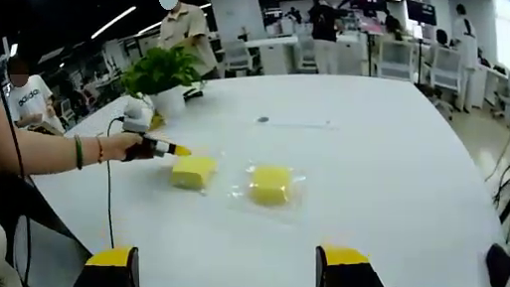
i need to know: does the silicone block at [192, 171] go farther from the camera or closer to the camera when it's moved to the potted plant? Farther
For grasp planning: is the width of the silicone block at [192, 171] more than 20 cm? No
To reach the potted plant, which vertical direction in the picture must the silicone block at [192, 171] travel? Up
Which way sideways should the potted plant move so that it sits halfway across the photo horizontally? Right
